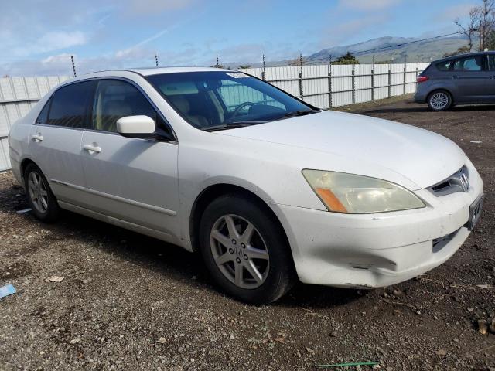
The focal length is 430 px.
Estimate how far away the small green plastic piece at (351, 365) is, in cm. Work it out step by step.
Opposite edges: (317, 365), (379, 363)
Actual size ≈ 32.4 cm
Apparent size = √((379 − 317)² + (365 − 363)²) = 62 px
Distance = focal length × actual size ÷ apparent size = 430 × 32.4 ÷ 62 = 224.7 cm
